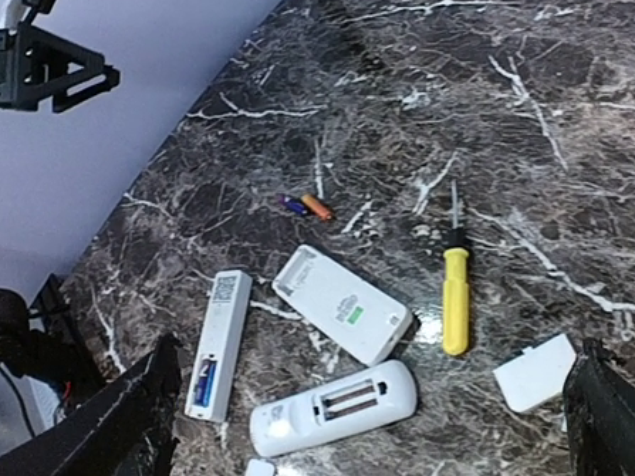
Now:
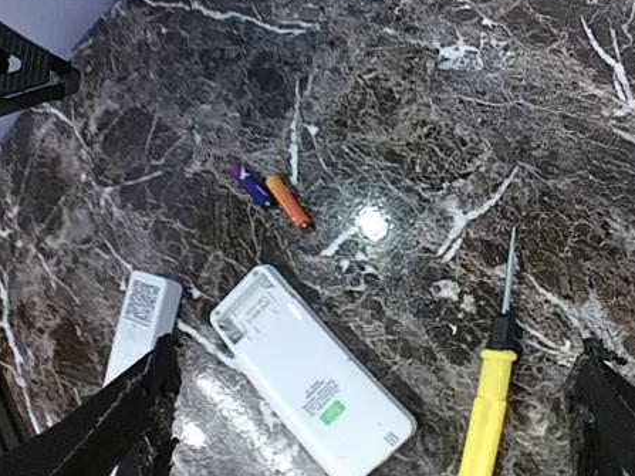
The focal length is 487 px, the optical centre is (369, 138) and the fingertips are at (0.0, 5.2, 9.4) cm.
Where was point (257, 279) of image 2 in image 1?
[301, 253]
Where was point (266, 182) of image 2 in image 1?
[302, 199]
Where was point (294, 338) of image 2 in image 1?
[327, 279]
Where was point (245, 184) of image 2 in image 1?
[289, 205]
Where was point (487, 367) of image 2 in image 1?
[448, 261]
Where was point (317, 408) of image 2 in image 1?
[345, 315]
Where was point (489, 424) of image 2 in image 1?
[454, 294]
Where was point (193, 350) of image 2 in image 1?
[262, 316]
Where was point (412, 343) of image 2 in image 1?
[404, 267]
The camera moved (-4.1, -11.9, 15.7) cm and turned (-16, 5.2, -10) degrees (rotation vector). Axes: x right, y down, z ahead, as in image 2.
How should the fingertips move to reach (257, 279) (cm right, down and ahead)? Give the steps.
Match in image 1: (301, 253)
Lens distortion: small
Corrected for the turn = (301, 253) rotated by (16, -5.2, 10) degrees = (250, 99)
Disparity in y = 99 - 279 = -180 px
Pixels from centre = 99 - 138 = -39 px
Depth = (focal length * move down - pixels from centre * move ahead) / disparity = (487 * (-11.9) - (-39) * 15.7) / (-180) = (-5795.3 - (-612.3)) / (-180) = -5183 / (-180) = 28.8 cm
Right of the camera ~ -6.9 cm
Down from the camera ~ 8.7 cm
Offset = (right, down, depth) - fingertips = (-6.9, 8.7, 28.8) - (0.0, 5.2, 9.4) = (-6.9, 3.5, 19.4) cm
Between the fingers? no
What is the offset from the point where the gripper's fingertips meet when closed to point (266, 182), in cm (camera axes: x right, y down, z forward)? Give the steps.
Match in image 1: (302, 199)
Lens distortion: small
Corrected for the turn = (302, 199) rotated by (16, -5.2, 10) degrees = (258, 46)
Disparity in y = 46 - 182 = -136 px
Pixels from centre = 46 - 138 = -92 px
Depth = (focal length * move down - pixels from centre * move ahead) / disparity = (487 * (-11.9) - (-92) * 15.7) / (-136) = (-5795.3 - (-1444.4)) / (-136) = -4350.9 / (-136) = 32.0 cm
Right of the camera = (x - centre x) * depth / focal length = (266 - 369) * 32.0 / 487 = -6.8 cm
Down from the camera = (y - centre y) * depth / focal length = (182 - 138) * 32.0 / 487 = 2.9 cm
Offset = (right, down, depth) - fingertips = (-6.8, 2.9, 32.0) - (0.0, 5.2, 9.4) = (-6.8, -2.3, 22.6) cm
Between the fingers? no
